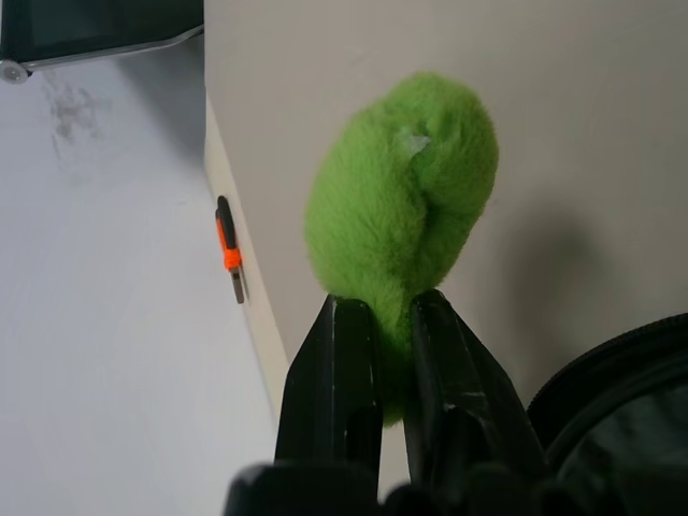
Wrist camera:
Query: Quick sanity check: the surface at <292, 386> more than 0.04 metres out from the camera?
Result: Yes.
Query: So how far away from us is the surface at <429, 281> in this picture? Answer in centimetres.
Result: 8.2 centimetres.
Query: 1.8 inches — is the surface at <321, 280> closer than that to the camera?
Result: No.
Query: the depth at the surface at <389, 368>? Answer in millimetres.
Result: 76 millimetres.
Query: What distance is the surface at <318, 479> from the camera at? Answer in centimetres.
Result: 5.2 centimetres.
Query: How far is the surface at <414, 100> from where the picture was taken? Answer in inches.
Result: 2.9 inches.
